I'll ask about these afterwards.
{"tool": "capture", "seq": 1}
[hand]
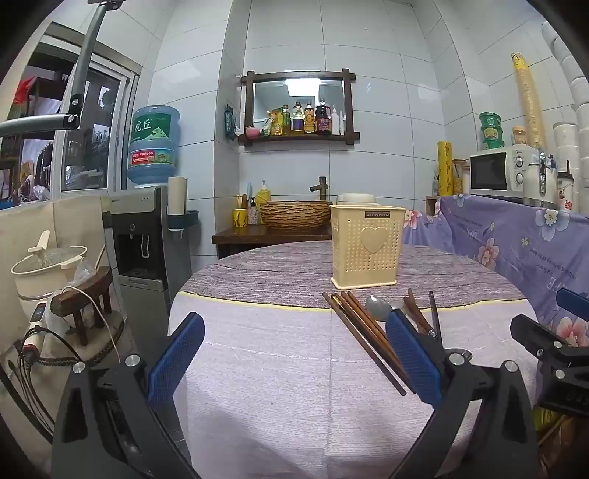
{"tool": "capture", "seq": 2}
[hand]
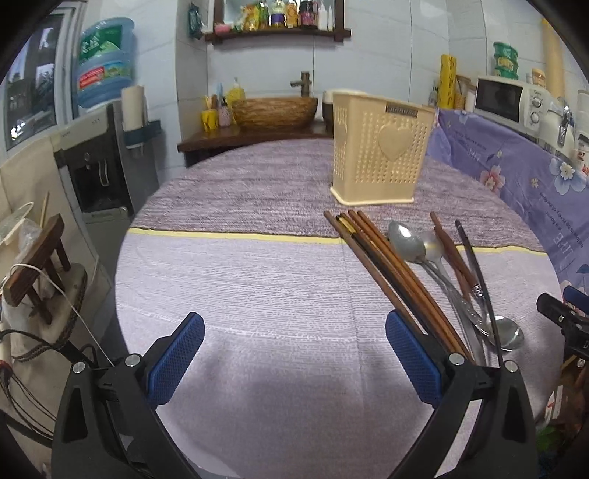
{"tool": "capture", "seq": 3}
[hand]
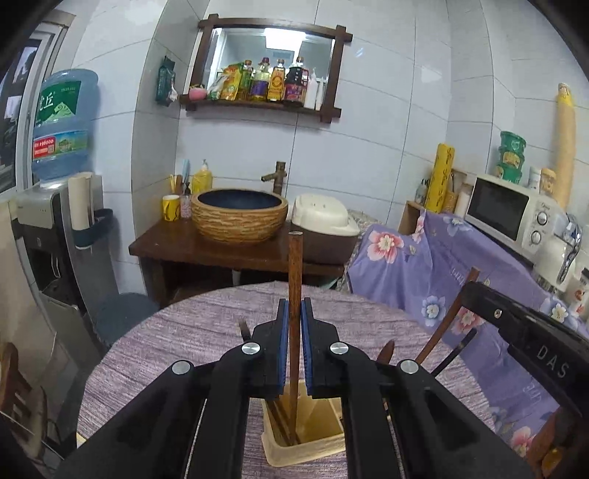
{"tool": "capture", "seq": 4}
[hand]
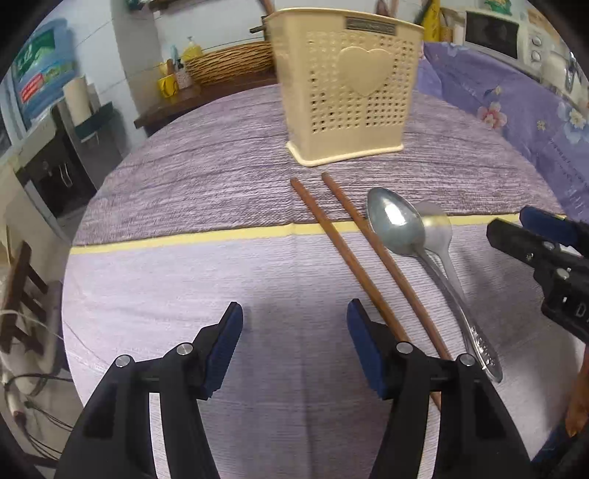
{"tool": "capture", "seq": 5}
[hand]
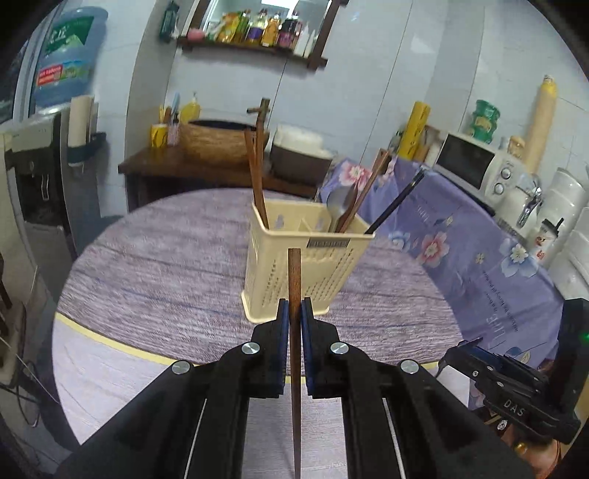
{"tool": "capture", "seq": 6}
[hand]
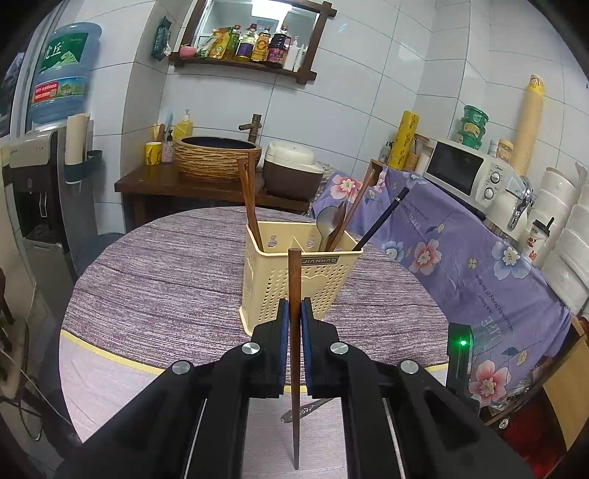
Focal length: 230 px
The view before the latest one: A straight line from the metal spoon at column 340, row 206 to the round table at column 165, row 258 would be 30.1 cm long.
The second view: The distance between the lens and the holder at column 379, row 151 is 26.4 cm.
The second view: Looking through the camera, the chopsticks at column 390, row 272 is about 20.1 cm away.
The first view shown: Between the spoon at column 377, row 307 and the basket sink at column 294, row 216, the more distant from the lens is the basket sink.
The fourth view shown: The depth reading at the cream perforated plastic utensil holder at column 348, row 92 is 16.3 cm.
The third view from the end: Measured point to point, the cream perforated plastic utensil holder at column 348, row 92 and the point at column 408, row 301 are 17.7 cm apart.
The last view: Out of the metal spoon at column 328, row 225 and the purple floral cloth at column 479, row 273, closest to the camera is the metal spoon.
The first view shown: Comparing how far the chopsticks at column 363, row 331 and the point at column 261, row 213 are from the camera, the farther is the point at column 261, row 213.
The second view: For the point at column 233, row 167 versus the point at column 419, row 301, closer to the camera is the point at column 419, row 301.
